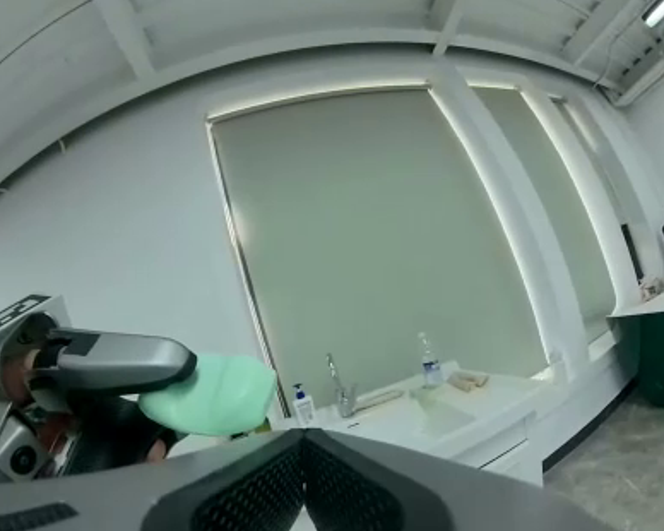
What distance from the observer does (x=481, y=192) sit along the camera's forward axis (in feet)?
5.069

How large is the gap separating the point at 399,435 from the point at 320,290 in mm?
746

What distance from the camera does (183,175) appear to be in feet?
3.795

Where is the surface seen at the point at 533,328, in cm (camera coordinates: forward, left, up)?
(135.5, -123.0, -33.1)

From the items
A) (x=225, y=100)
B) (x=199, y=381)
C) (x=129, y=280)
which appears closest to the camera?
(x=199, y=381)

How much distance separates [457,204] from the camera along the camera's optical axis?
1495 millimetres

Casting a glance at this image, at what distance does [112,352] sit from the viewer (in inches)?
4.27

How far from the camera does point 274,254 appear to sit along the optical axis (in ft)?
4.213

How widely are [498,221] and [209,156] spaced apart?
5.500 feet

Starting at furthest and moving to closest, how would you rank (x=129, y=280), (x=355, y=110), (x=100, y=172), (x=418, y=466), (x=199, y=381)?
(x=355, y=110) → (x=100, y=172) → (x=129, y=280) → (x=199, y=381) → (x=418, y=466)

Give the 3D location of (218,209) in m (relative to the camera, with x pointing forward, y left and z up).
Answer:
(1.120, 0.510, 0.265)

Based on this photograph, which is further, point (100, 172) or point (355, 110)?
point (355, 110)

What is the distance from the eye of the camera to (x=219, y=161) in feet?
4.578

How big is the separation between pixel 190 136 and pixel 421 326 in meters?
1.562

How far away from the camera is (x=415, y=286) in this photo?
1.326 meters

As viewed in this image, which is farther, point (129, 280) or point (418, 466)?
point (129, 280)

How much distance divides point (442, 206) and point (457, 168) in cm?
32.5

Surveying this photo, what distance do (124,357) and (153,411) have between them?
34mm

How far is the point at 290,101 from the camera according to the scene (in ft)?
5.017

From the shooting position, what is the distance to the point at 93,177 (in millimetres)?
1122

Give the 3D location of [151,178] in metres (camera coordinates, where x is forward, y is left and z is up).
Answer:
(1.140, 0.899, 0.474)

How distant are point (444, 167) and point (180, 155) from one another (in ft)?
4.911
